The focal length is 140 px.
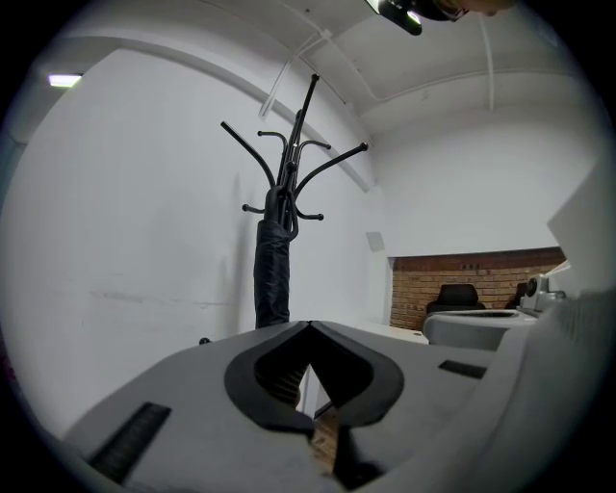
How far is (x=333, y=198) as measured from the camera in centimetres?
109.7

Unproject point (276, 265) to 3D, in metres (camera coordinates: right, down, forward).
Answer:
(-0.054, 0.033, 0.243)

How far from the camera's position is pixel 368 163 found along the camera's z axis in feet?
5.287

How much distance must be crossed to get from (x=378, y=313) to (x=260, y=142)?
1683 millimetres

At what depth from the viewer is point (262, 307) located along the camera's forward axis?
0.225 metres

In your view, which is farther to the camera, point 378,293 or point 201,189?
point 378,293

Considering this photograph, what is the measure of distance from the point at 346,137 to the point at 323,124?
0.399 meters

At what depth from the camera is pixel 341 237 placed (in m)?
1.118

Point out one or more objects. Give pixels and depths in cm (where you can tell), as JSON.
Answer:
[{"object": "rack", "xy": [298, 144]}, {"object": "umbrella", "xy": [271, 275], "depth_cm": 23.7}]

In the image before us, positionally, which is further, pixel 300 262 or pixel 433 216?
pixel 433 216

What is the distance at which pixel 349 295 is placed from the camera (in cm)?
114.0

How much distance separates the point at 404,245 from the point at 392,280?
43.2cm

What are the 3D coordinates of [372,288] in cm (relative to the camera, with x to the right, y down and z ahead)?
(65.9, 44.2, 140.9)

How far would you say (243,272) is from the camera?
1.829ft

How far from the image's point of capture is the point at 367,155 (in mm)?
1632

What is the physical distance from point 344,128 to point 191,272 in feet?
5.802

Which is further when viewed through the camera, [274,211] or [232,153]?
[232,153]

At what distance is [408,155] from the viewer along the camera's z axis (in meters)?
1.423
